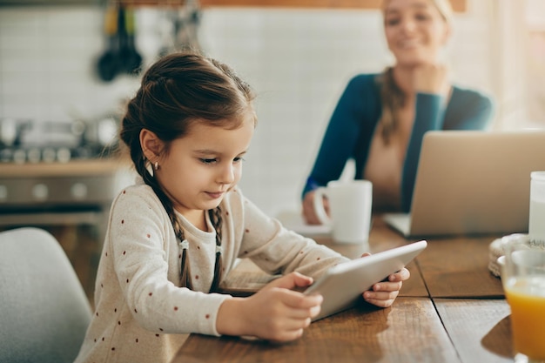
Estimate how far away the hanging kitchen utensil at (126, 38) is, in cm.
324.0
